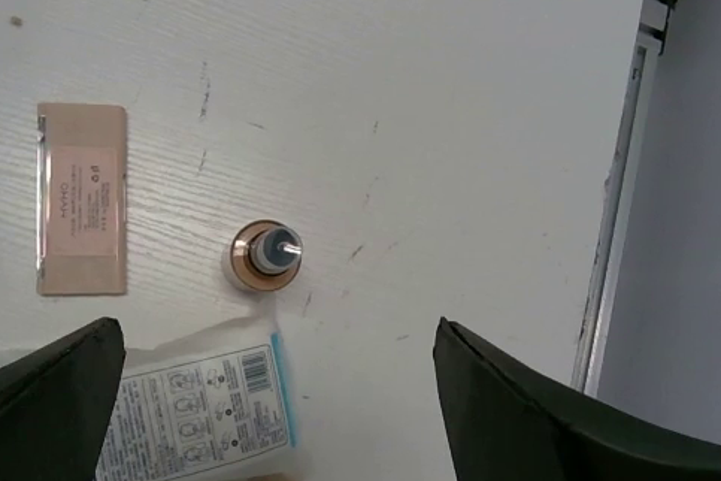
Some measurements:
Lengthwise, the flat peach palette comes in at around 11cm.
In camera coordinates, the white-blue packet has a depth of 29cm.
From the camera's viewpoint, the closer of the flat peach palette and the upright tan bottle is the upright tan bottle.
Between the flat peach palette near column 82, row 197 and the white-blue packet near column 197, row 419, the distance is 13cm.
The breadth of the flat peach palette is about 5cm.
